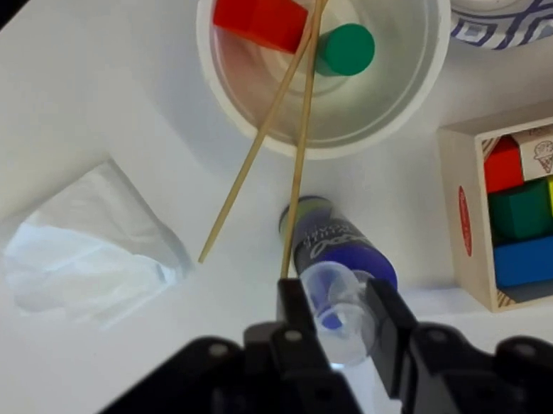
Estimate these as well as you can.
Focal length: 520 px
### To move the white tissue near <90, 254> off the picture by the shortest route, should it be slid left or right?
Left

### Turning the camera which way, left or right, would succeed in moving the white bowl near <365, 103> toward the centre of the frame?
Right

